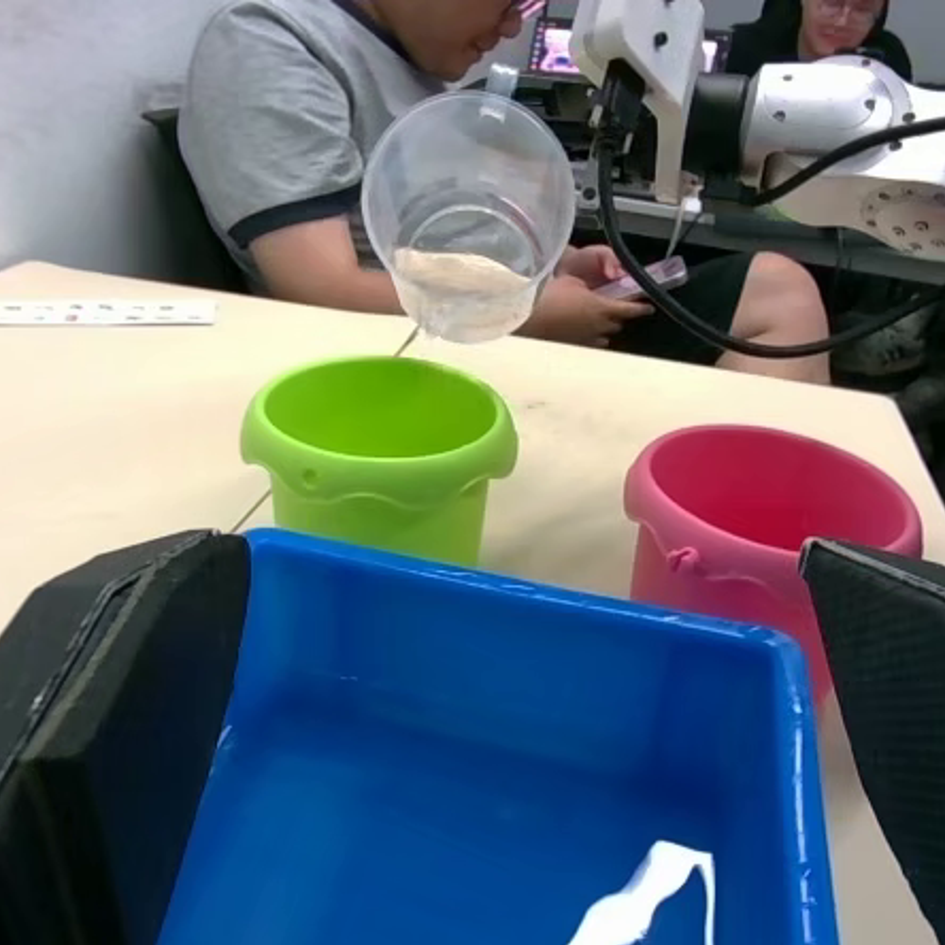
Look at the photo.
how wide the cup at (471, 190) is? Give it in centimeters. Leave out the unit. 9.5
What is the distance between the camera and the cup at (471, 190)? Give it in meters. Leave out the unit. 0.384
